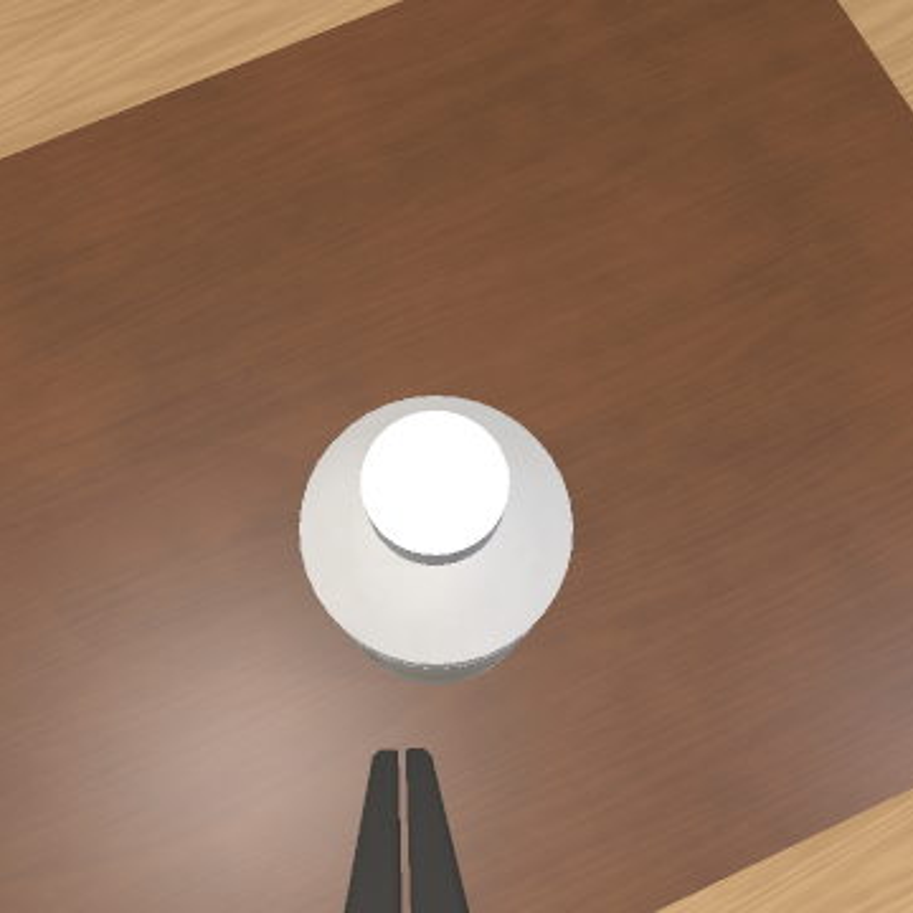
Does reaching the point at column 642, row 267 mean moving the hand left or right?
Right

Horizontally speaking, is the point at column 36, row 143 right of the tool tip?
No

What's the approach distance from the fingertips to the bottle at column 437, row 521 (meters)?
Around 0.065 m

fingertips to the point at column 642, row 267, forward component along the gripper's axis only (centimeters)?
Around 25.0 cm

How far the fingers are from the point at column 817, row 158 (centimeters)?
Around 32.4 cm

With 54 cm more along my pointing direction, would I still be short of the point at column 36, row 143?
No

